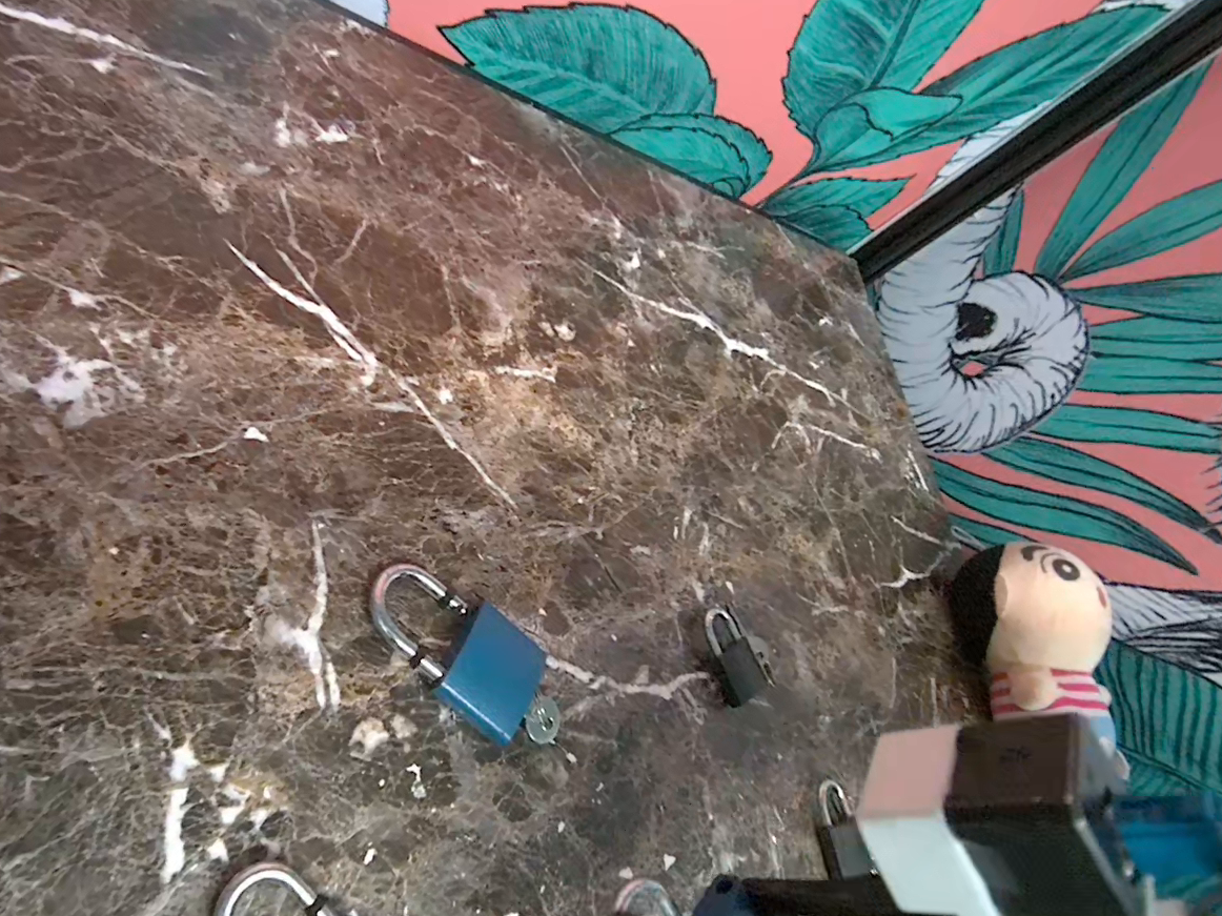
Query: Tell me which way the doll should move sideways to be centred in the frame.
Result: Left
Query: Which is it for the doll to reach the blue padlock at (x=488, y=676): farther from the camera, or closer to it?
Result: Closer
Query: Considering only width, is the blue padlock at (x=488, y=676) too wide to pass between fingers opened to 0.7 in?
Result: Yes
